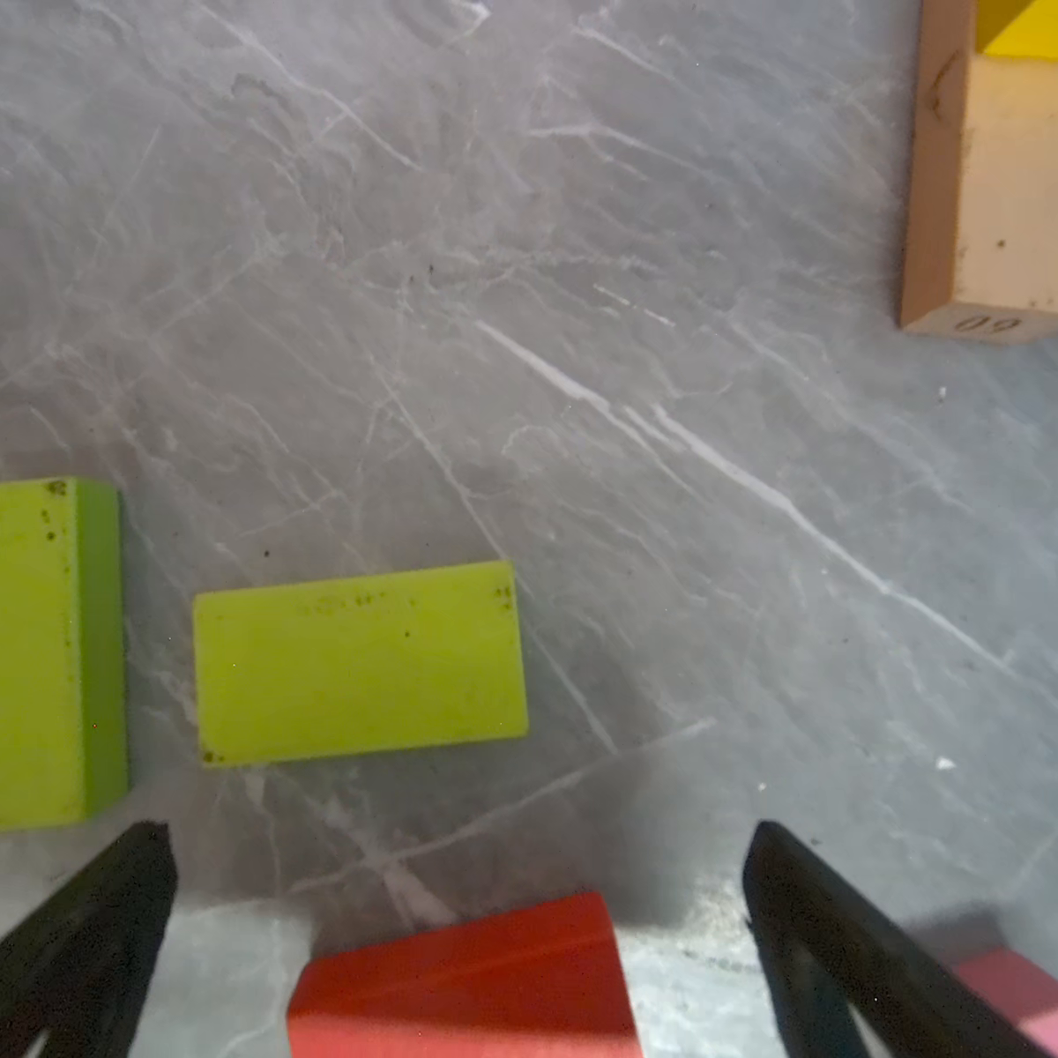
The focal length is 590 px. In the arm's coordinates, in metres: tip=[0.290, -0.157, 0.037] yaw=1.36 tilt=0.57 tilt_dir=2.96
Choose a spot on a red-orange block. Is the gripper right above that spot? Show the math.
Red-orange block: at (463, 979)
Spot straight below the gripper: (456, 799)
Offset right in the picture ≈ 0.001 m
Offset up in the picture ≈ -0.025 m
Picture right, in the arm's axes = (cos(yaw), sin(yaw)) = (cos(1.36), sin(1.36)) = (0.209, 0.978)
Picture up, in the arm's axes = (-sin(yaw), cos(yaw)) = (-0.978, 0.209)
Move = offset right × picture right + offset up × picture up = 0.001 × (0.209, 0.978) + (-0.025) × (-0.978, 0.209) = (0.025, -0.004) m
New position = tip + move = (0.290, -0.157) + (0.025, -0.004) = (0.315, -0.161) m
Length of the move = √(0.025² + (-0.004)²) = 0.025 m
Lined up (within 0.02 m)? 0.025 ≥ 0.02, so no
